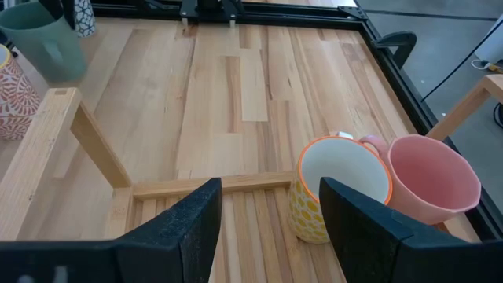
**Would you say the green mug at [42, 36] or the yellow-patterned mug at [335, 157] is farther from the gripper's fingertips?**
The green mug

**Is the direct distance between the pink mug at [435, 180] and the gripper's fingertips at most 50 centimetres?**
Yes

